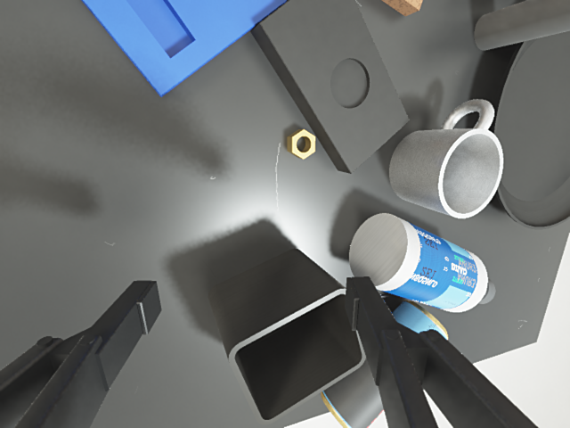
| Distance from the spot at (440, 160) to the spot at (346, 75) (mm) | 97 |
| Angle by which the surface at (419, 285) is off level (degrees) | 23 |
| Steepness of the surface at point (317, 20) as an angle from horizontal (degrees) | 0 |
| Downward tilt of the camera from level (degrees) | 63 |
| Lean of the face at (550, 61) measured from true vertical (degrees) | 90 |
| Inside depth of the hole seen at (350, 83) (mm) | 4 |
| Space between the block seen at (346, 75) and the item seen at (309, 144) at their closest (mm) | 5 |
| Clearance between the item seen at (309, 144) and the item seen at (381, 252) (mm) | 83 |
